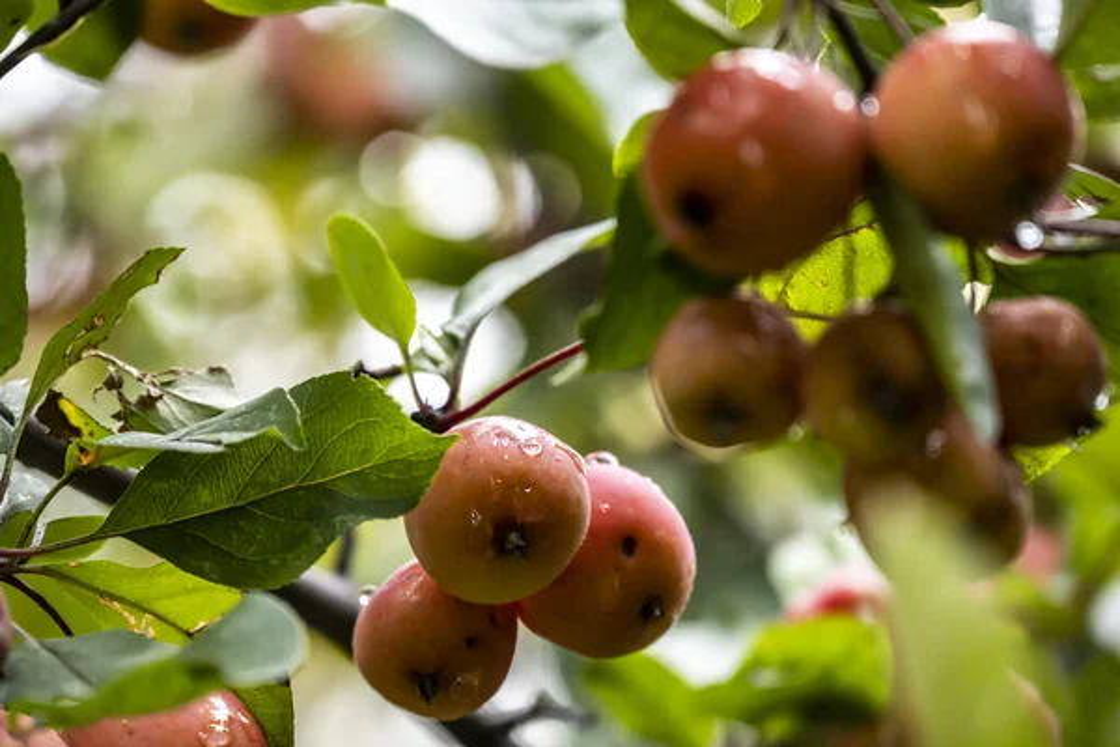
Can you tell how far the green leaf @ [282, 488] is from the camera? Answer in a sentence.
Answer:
I'd say 35 centimeters.
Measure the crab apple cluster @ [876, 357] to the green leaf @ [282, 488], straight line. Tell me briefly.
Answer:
~10 centimeters
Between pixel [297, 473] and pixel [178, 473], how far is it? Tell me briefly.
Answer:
Roughly 2 centimeters in a straight line.
